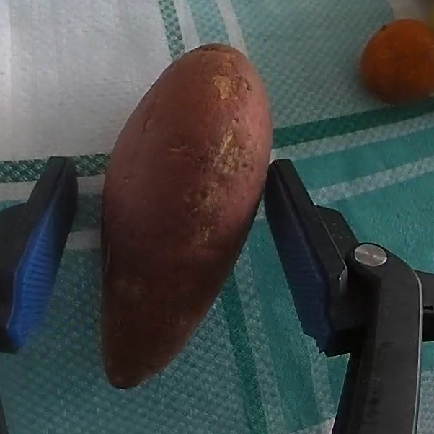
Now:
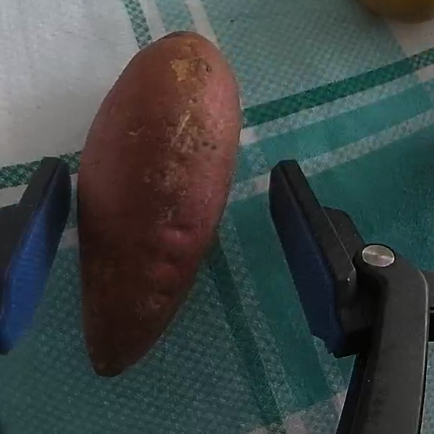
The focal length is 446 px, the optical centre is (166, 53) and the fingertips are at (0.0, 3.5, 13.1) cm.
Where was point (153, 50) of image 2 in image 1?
[191, 61]
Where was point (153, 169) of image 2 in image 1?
[194, 189]
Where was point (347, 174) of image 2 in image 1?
[361, 205]
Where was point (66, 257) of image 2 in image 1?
[75, 259]
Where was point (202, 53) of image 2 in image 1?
[242, 71]
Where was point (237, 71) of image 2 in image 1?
[267, 91]
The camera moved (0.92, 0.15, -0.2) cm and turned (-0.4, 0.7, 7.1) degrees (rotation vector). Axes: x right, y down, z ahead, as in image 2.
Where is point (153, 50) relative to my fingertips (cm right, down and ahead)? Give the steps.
Match in image 1: (191, 61)
Lens distortion: small
With the camera's turn undone = (191, 61) rotated by (0.4, -0.7, -7.1) degrees = (186, 55)
Shift in x = 186 - 153 = 33 px
Pixels from centre = 186 - 166 = 20 px
Depth = (focal length * move right - pixels from centre * move ahead) / shift = (446 * 0.92 - 20 * (-0.2)) / 33 = (410.32 - (-4)) / 33 = 414.32 / 33 = 12.6 cm
Right of the camera = (x - centre x) * depth / focal length = (153 - 166) * 12.6 / 446 = -0.4 cm
Down from the camera = (y - centre y) * depth / focal length = (50 - 53) * 12.6 / 446 = -0.1 cm
From the fingertips = (right, down, depth) - fingertips = (-0.4, -0.1, 12.6) - (0.0, 3.5, 13.1) = (-0.4, -3.6, -0.5) cm
If I closed now, would that point be between the fingertips? no
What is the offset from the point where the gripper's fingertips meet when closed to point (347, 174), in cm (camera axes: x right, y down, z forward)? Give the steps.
Match in image 1: (361, 205)
Lens distortion: too large to triangulate
Depth ~ 13.5 cm
Right of the camera ~ 6.0 cm
Down from the camera ~ 4.0 cm
From the fingertips = (right, down, depth) - fingertips = (6.0, 4.0, 13.5) - (0.0, 3.5, 13.1) = (6.0, 0.5, 0.4) cm
If I closed now, would that point be between the fingertips? no
